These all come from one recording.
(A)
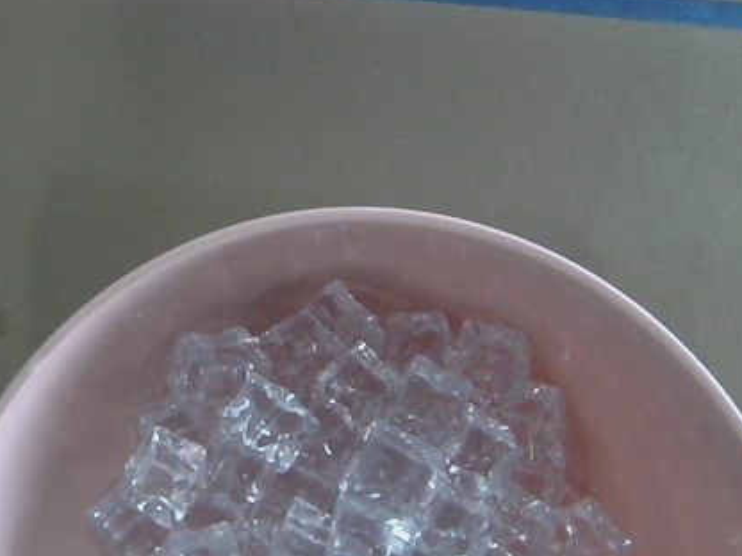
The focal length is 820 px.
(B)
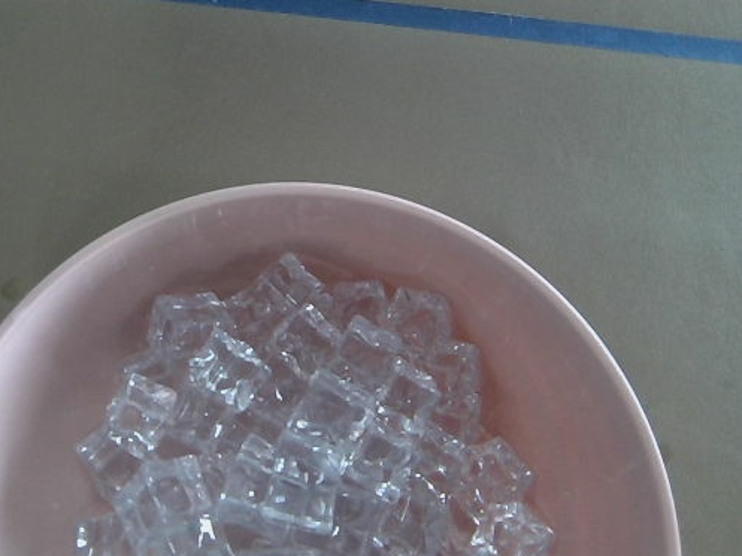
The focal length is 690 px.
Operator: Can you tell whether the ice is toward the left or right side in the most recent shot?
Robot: left
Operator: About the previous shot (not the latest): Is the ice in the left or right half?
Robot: left
